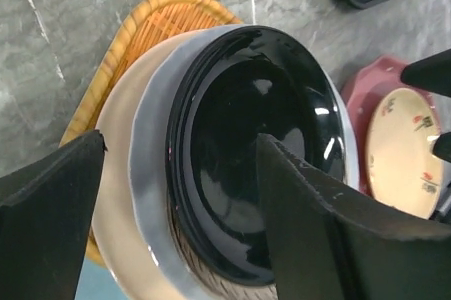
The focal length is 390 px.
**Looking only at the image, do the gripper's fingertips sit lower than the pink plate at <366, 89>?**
Yes

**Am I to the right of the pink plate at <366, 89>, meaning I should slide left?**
No

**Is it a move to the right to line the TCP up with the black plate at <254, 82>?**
Yes

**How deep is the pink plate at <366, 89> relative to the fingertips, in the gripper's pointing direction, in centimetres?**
19.3 cm

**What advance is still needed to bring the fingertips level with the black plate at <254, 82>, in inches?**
3.1 in

